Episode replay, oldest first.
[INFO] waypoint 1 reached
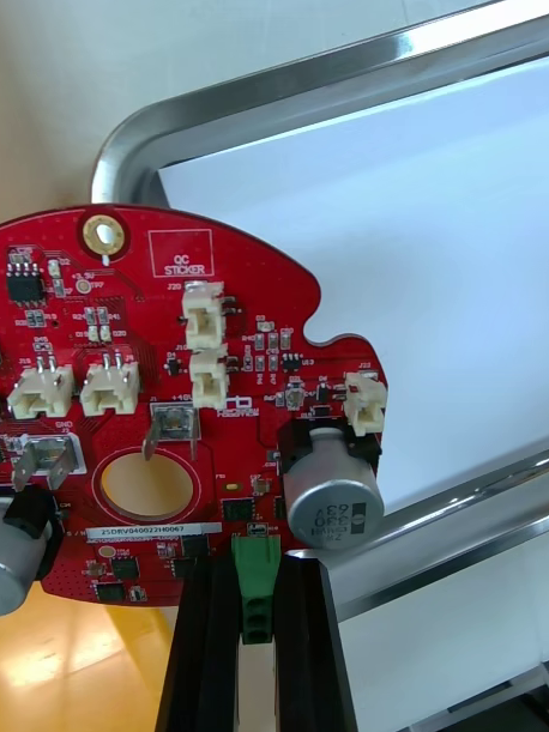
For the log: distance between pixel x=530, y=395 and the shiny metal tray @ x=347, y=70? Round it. 0.20 metres
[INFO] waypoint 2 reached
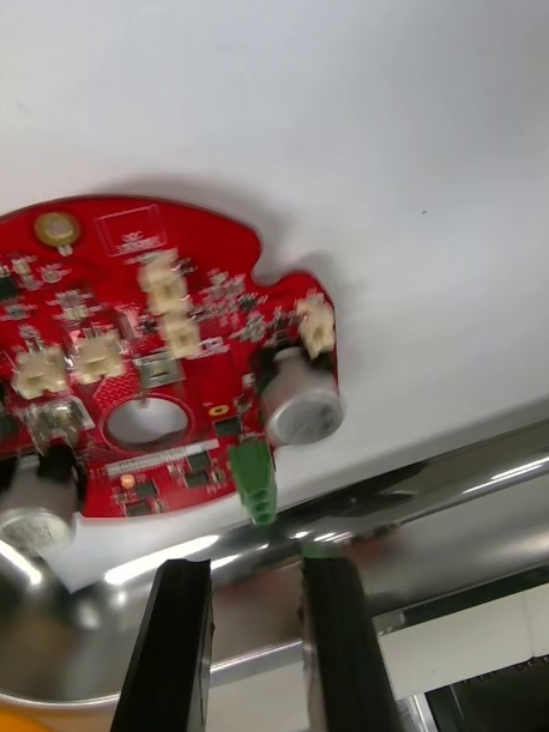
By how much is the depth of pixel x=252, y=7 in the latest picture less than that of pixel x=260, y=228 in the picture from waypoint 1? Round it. 0.14 metres
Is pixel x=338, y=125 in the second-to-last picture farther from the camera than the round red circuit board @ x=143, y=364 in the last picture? yes
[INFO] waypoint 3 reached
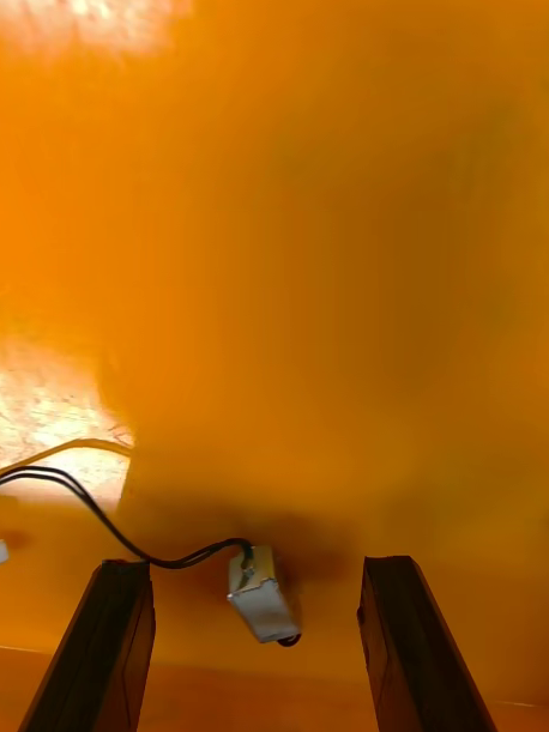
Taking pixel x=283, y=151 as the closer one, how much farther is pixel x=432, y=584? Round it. 0.05 metres
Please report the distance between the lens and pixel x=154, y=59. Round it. 0.06 metres
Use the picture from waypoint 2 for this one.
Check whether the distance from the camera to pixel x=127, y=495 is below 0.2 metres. yes
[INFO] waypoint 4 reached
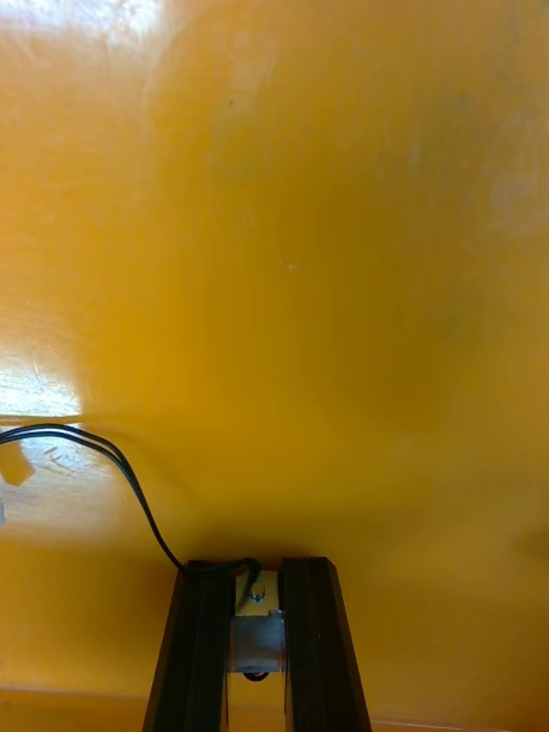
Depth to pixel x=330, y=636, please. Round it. 0.08 metres
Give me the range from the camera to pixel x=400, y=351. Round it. 0.08 metres
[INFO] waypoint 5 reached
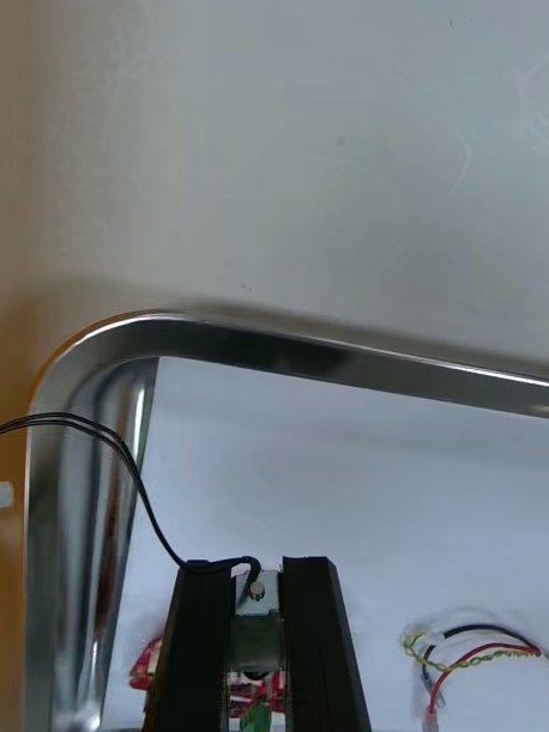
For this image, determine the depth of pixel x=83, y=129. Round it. 0.12 metres
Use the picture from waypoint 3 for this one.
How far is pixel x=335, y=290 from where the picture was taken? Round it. 0.08 metres
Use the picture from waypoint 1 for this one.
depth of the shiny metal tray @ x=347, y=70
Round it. 0.18 metres
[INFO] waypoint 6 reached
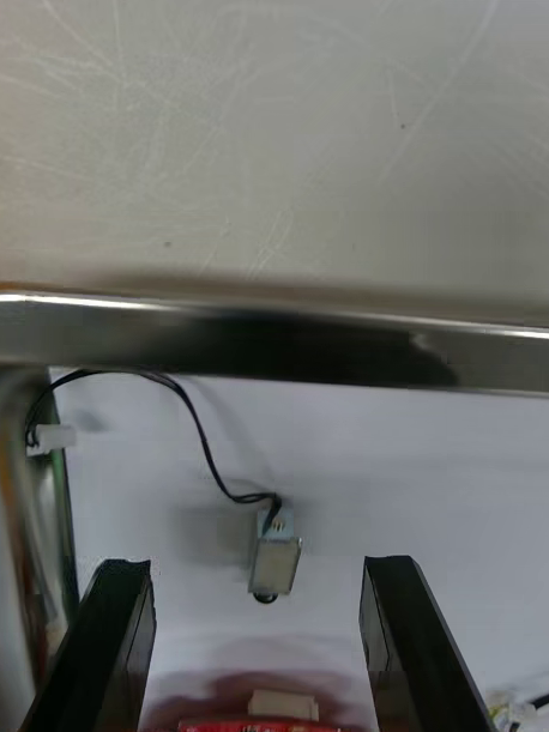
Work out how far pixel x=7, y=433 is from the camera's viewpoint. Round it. 0.10 metres
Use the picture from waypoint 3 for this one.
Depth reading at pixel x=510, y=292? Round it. 0.08 metres
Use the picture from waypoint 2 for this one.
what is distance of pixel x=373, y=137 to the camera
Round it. 0.09 metres
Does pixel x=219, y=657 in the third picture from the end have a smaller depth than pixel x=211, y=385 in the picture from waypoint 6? yes
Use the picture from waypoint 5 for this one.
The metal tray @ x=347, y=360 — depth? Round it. 0.12 metres
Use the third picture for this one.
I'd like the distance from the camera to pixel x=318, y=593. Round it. 0.12 metres
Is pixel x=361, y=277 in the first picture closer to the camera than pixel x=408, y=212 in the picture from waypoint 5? no
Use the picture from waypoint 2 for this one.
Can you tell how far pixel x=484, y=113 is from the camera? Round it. 0.09 metres
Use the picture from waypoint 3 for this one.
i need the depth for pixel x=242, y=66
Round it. 0.06 metres
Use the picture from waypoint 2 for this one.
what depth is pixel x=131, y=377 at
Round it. 0.10 metres
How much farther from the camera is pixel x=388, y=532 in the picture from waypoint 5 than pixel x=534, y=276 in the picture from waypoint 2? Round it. 0.08 metres
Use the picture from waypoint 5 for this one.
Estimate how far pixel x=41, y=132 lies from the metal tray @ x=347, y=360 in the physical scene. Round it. 0.10 metres
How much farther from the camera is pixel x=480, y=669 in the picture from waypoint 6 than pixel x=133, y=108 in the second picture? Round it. 0.07 metres
